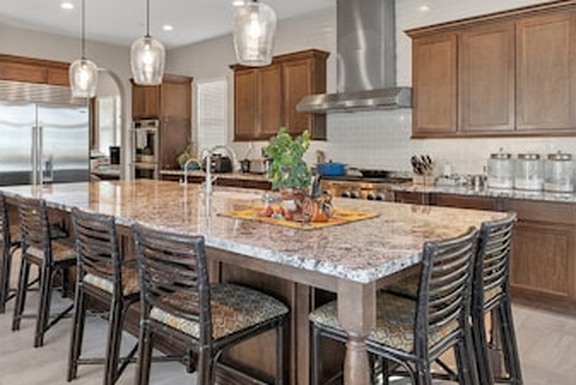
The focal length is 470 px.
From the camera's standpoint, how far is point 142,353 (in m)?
2.04

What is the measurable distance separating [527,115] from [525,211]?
88 centimetres

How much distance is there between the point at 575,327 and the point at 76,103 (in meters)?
6.04

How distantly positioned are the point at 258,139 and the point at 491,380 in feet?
15.4

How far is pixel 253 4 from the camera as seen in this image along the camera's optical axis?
104 inches

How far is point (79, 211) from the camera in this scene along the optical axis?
2.34m

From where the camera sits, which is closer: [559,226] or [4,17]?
[559,226]

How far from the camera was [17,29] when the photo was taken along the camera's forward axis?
627 centimetres

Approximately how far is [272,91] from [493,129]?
109 inches

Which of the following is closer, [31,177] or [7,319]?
[7,319]

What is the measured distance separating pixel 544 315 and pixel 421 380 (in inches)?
101

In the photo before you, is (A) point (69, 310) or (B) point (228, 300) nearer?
(B) point (228, 300)

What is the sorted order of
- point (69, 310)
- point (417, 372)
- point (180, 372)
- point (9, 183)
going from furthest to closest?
point (9, 183) > point (69, 310) > point (180, 372) > point (417, 372)

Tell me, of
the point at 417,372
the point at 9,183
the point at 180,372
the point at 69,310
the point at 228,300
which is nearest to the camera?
the point at 417,372

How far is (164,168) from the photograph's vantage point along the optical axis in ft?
23.7

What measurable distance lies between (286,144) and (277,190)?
49 cm

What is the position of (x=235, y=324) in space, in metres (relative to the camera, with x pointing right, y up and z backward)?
(-0.23, -0.52, -1.95)

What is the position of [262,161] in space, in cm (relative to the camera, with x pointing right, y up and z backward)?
(-39, 44, -655)

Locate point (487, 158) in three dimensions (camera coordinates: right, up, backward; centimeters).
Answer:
(187, 35, -473)

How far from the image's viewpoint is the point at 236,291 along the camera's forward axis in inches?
88.7

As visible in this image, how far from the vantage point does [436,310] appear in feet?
6.11

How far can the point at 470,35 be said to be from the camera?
4.48m

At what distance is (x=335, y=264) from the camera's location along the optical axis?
5.15ft
